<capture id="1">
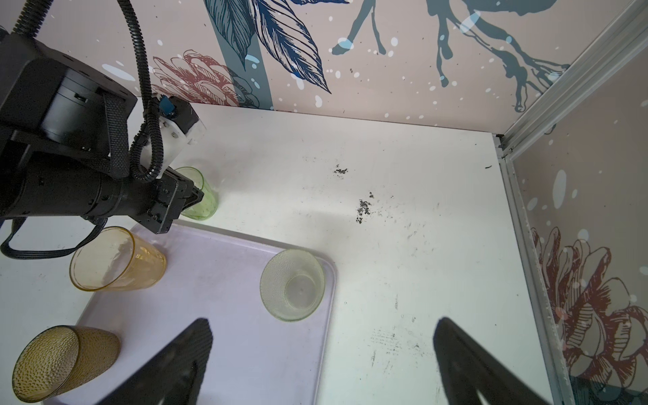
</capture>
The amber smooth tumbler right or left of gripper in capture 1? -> Left.
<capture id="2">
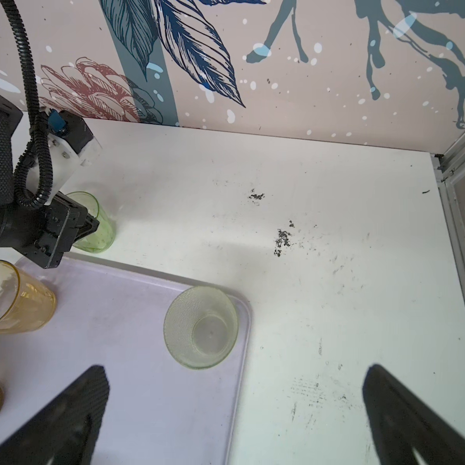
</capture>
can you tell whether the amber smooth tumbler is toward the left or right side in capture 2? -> Left.
